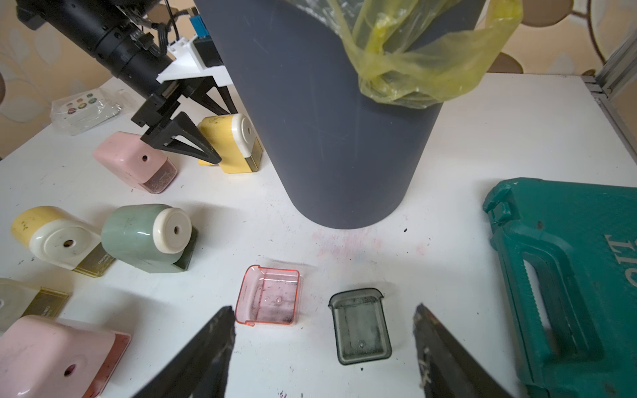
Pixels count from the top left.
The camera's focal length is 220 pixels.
Please report the distance between the lens and the pink sharpener located at (133, 160). Answer in a sentence.
From the lens, the pink sharpener located at (133, 160) is about 319 mm away.
please estimate depth for the surface at (487, 202)
Answer in a sentence.
Along the camera's viewing axis, the surface at (487, 202) is 281 mm out.
I'd like the distance from the camera to the pink tray located at (267, 296). Answer in a sentence.
The estimated depth of the pink tray located at (267, 296) from the camera is 267 mm.
Tell me how far into the scene the surface at (546, 112) sits, measured from the camera. Answer in a sentence.
The depth of the surface at (546, 112) is 390 mm.
What's the depth of the grey tray located at (360, 327) in this frame? Answer in a sentence.
In this image, the depth of the grey tray located at (360, 327) is roughly 237 mm.
The grey tray located at (360, 327) and the yellow bag located at (423, 52): distance? Answer in a sentence.
The yellow bag located at (423, 52) lies at a distance from the grey tray located at (360, 327) of about 234 mm.
How far is the pink tray located at (267, 296) away from the pink sharpener located at (133, 160)? Answer in a sentence.
The pink tray located at (267, 296) and the pink sharpener located at (133, 160) are 266 mm apart.
Range to the surface at (103, 120)? Answer in a sentence.
In this image, the depth of the surface at (103, 120) is roughly 501 mm.
